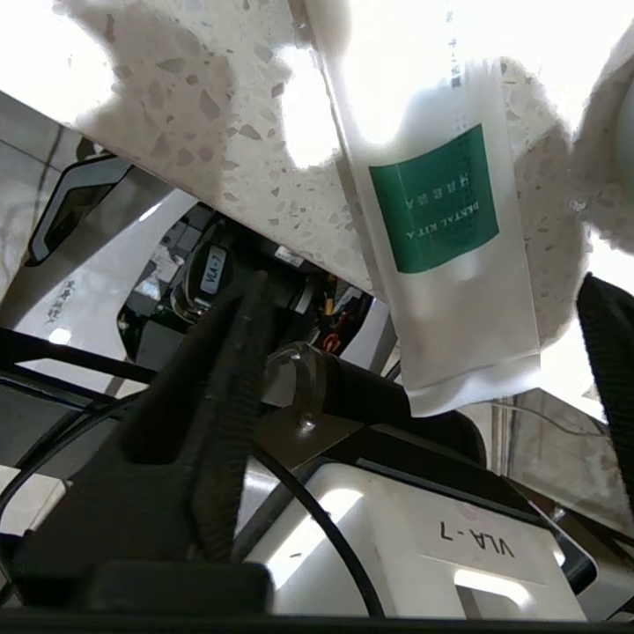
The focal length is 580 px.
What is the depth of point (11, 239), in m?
0.927
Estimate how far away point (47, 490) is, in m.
0.256
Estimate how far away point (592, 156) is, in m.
0.145
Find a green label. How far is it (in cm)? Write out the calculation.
Pixel: (443, 202)
Endpoints: (383, 217), (491, 186)
Span in the image = sqrt((491 - 383)^2 + (217 - 186)^2) = 112 px
Actual span ≈ 2.6 cm
Depth = focal length * actual span / span in the image = 580 * 2.6 / 112 = 13.5 cm
